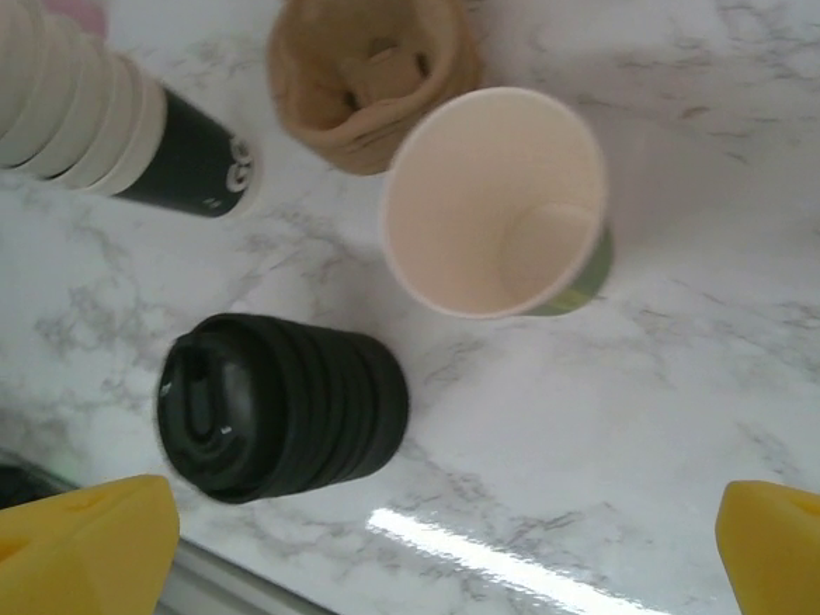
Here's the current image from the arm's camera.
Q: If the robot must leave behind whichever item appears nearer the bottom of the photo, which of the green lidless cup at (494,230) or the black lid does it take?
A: The green lidless cup.
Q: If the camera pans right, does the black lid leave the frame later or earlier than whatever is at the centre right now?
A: Earlier.
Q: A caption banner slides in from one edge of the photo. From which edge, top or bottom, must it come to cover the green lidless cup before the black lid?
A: Top.
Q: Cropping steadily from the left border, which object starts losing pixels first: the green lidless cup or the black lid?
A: The black lid.
